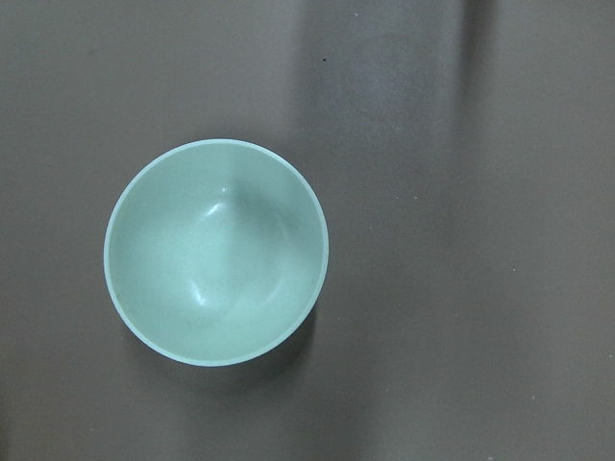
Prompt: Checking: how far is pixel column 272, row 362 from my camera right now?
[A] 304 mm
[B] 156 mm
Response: [A]

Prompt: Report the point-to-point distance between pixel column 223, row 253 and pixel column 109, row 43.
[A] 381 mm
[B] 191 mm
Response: [B]

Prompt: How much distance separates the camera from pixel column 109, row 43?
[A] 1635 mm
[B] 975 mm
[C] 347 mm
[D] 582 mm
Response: [C]

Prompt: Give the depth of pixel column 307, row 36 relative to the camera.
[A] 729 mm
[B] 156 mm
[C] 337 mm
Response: [C]

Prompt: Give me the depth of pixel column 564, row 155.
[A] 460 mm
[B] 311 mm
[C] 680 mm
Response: [B]

